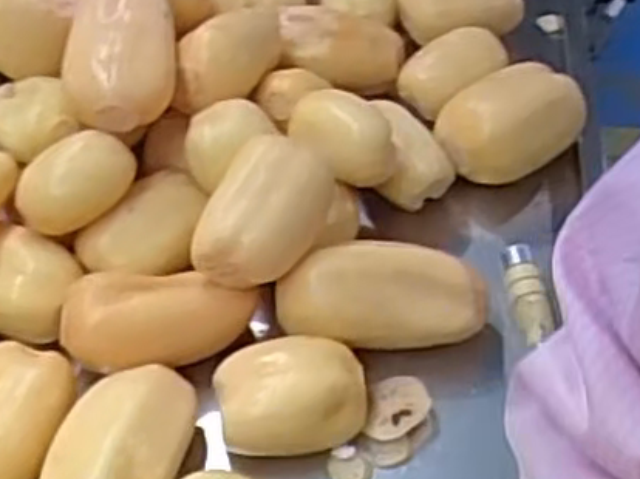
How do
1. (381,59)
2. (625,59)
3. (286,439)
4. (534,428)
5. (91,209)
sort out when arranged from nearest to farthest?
(534,428) → (286,439) → (91,209) → (381,59) → (625,59)

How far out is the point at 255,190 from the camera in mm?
706

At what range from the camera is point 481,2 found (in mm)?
955

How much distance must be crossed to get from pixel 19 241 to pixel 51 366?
0.377ft

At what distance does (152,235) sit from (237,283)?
8.6 centimetres

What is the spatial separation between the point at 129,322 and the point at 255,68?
257 mm

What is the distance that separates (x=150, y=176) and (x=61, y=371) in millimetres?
181

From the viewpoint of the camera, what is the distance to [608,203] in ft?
1.410

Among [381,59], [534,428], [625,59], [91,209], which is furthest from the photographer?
[625,59]

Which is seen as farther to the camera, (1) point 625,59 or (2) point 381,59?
(1) point 625,59

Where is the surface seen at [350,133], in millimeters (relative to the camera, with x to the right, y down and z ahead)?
(22, -77, 756)

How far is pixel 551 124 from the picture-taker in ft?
2.700

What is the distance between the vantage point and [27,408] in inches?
25.66

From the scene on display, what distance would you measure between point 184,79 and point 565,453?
1.522 feet

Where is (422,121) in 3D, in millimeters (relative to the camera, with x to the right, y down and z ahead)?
(85, -98, 866)

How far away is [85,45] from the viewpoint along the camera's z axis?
742 millimetres

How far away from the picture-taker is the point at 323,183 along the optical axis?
73.4cm

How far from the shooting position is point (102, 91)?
2.417 ft

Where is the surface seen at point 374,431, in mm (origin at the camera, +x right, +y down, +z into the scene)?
(37, 129, 698)

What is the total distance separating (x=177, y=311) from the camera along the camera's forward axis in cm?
71.5

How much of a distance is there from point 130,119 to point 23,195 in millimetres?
95

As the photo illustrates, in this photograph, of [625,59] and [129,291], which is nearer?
[129,291]

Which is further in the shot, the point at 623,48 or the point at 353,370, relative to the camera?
the point at 623,48
